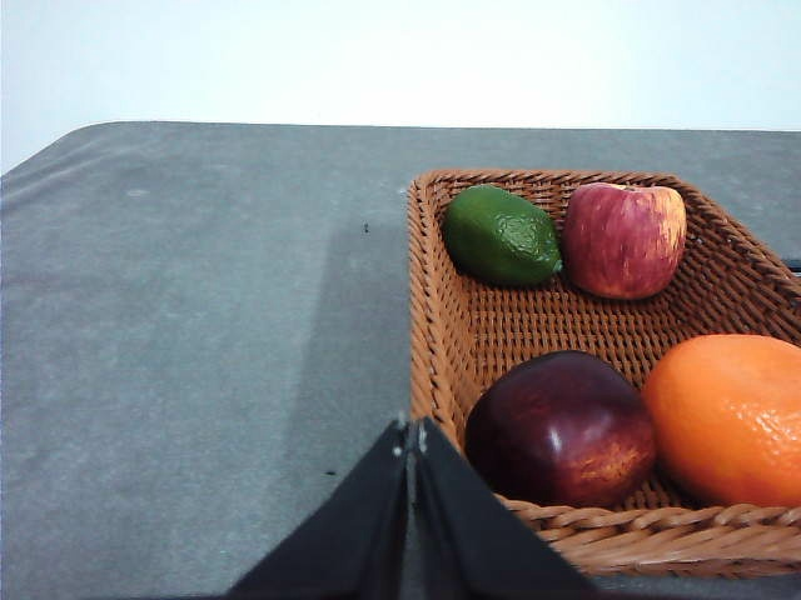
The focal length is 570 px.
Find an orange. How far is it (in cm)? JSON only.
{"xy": [727, 415], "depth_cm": 20.6}
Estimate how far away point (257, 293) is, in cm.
38.3
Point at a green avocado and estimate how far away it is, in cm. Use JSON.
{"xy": [501, 234], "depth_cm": 34.6}
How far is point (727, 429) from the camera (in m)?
0.204
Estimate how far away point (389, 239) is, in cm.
45.2
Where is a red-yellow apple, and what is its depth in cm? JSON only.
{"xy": [623, 239], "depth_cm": 32.5}
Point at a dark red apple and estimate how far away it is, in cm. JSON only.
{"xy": [561, 429], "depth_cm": 19.6}
